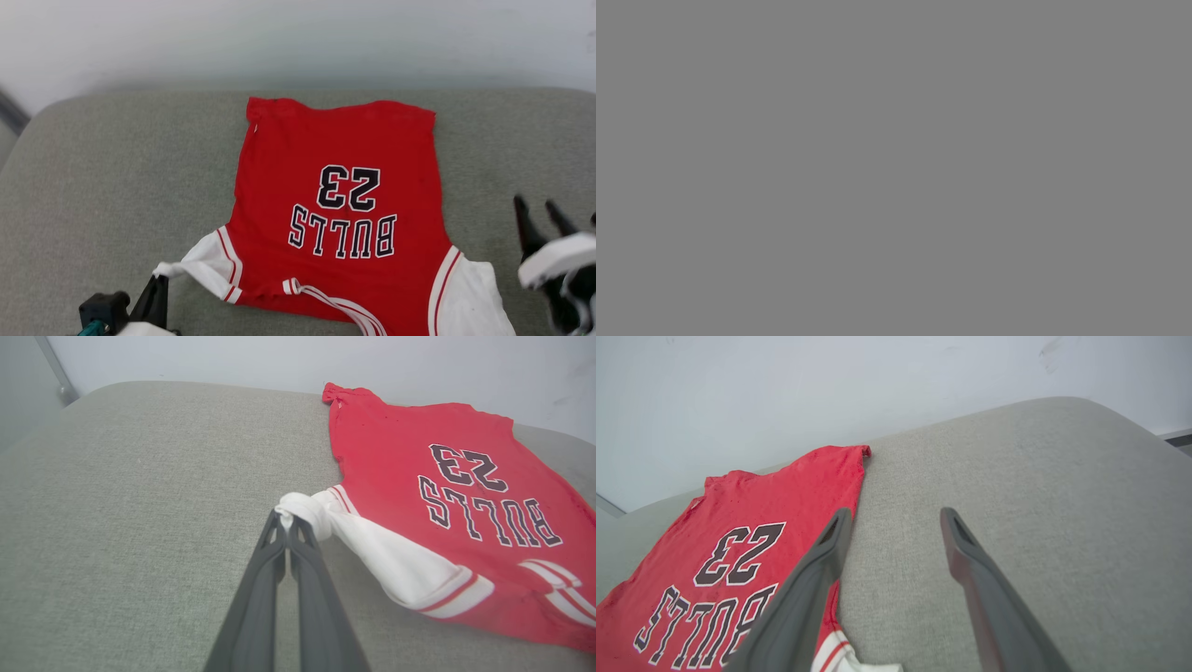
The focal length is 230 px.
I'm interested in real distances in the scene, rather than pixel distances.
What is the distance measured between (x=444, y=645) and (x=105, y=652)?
0.783 ft

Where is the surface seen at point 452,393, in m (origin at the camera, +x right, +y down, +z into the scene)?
(0.424, -0.280, 0.599)

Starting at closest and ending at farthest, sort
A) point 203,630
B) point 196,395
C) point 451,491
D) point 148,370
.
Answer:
point 203,630, point 451,491, point 196,395, point 148,370

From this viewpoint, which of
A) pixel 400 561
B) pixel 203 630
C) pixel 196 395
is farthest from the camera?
pixel 196 395

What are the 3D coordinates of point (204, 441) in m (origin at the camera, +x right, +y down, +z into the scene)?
(-0.112, -0.068, 0.279)

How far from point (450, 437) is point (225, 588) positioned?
0.370 m

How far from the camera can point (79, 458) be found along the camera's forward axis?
0.801 feet

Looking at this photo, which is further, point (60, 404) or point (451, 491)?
point (60, 404)

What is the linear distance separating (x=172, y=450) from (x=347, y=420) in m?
0.241

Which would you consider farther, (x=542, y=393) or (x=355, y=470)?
(x=542, y=393)

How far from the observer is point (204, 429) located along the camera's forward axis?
0.297 metres

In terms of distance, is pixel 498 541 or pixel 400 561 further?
pixel 498 541

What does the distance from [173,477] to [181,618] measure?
5.45 inches

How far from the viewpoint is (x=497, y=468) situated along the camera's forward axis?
0.298 metres

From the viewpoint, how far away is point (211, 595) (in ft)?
0.552

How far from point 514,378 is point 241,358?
0.712m

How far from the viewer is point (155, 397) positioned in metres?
0.358

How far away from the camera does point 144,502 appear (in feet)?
0.690

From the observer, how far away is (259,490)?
0.761 feet

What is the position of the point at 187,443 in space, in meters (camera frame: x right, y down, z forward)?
(-0.131, -0.064, 0.274)

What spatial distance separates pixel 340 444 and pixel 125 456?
0.831ft

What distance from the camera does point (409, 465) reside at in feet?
0.919

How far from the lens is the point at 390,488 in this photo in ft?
0.820
